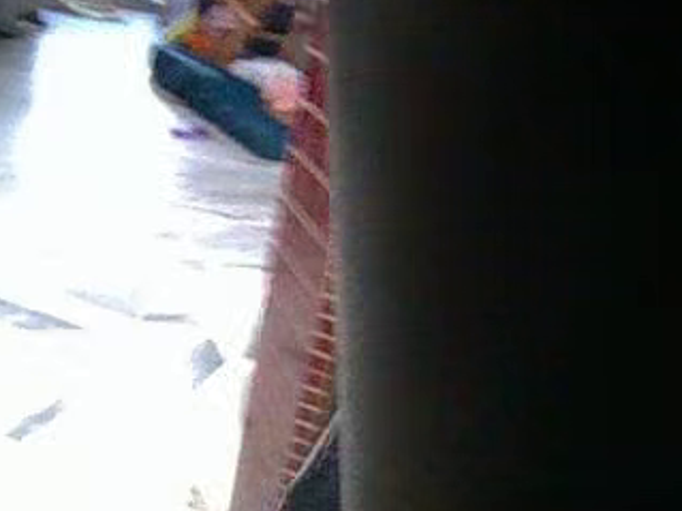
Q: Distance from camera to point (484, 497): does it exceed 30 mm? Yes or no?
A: Yes
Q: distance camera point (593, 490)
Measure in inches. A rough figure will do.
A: 2 in, roughly.
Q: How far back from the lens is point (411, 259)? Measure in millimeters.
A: Depth: 60 mm.
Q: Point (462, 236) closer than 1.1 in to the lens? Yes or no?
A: No
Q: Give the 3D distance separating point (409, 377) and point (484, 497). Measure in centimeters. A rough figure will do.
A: Looks like 1 cm.
